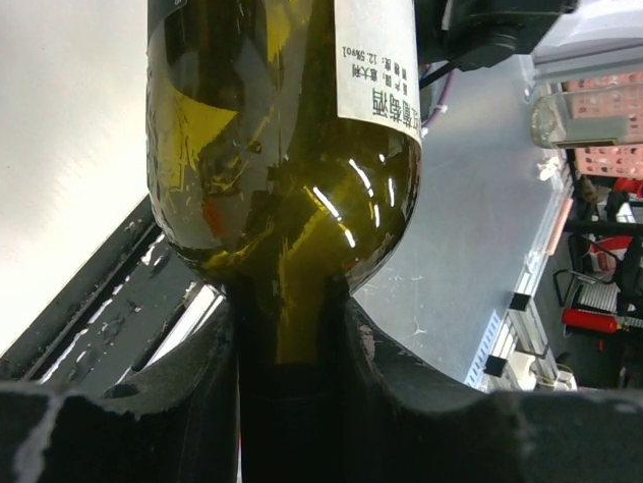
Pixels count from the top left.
Operator: Taking pixel (x=297, y=162) as the reference, how far behind it is pixel (x=149, y=352) in depth? A rough figure will do.
Robot: Around 7 in deeper.
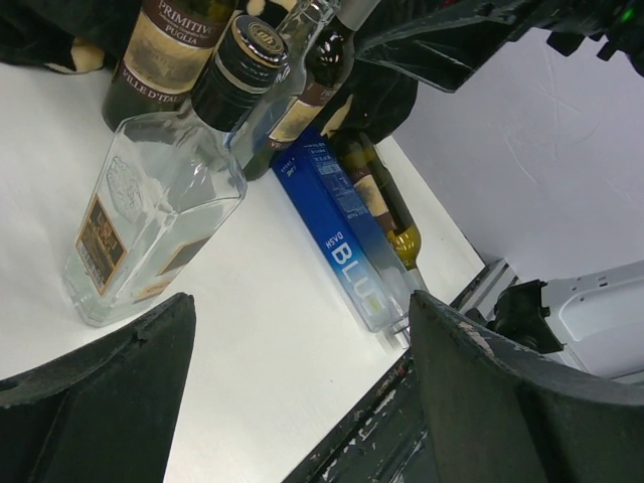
Operator: Taking pixel (x=160, y=355) as the reference, how far behind it is pixel (x=176, y=36) in depth? A rough figure will do.
Robot: Around 10 in deeper.
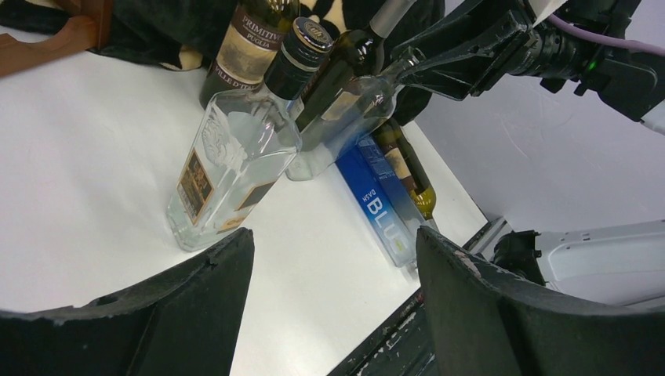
Operator: Taking pixel (x=139, y=91) as the reference, how far behind it is pixel (x=583, y=177) in depth? A rough figure will do.
Robot: Around 11 in deeper.
